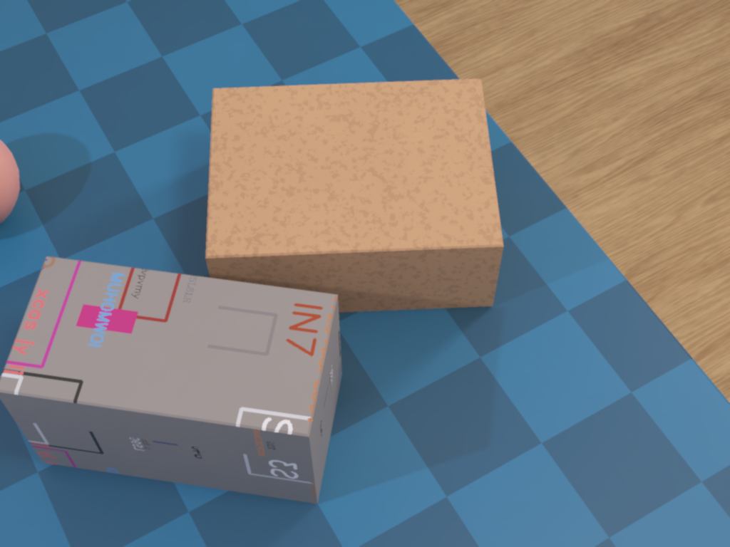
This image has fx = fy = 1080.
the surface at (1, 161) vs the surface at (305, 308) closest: the surface at (305, 308)
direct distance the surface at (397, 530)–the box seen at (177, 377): 4.7 inches
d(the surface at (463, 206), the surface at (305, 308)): 3.8 inches
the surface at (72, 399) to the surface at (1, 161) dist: 6.2 inches
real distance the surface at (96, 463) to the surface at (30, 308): 3.1 inches
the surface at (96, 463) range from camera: 18.8 inches
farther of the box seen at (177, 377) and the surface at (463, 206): the surface at (463, 206)
